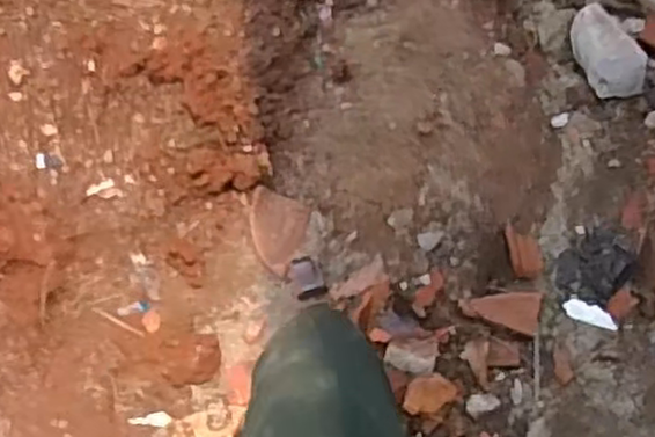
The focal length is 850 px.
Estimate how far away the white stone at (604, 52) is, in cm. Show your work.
Opposite edges: (577, 10), (637, 96)
Real size ≈ 17.3 cm
Size in pixels = √((637 - 577)² + (96 - 10)²) = 105 px
Depth = focal length × real size / size in pixels = 850 × 17.3 / 105 = 140.0 cm
